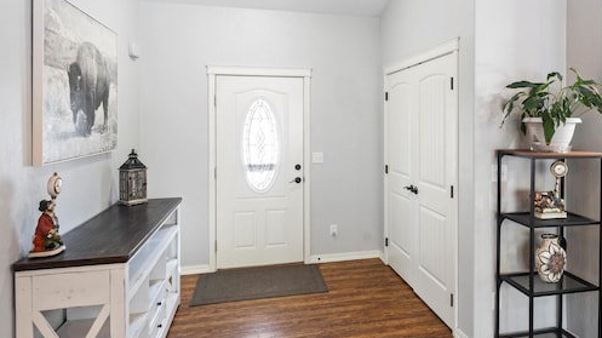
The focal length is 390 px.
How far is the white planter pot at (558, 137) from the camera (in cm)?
242.8
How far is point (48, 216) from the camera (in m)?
1.835
